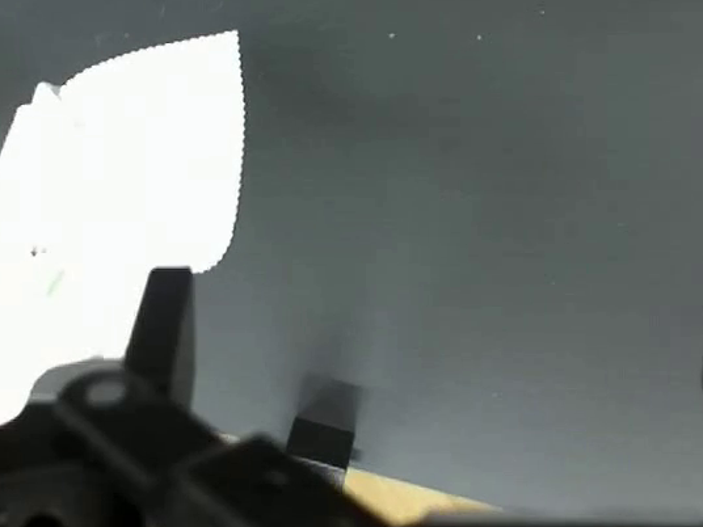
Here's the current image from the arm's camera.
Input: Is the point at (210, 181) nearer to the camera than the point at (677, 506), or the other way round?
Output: the point at (210, 181)
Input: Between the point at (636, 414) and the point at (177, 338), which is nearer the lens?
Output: the point at (177, 338)
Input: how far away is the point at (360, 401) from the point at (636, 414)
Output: 7.1 in
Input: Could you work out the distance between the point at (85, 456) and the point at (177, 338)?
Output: 1.1 in
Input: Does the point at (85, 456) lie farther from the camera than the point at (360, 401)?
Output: no
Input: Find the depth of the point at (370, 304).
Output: 24.6 in
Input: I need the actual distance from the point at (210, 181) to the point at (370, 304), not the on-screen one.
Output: 11.6 in
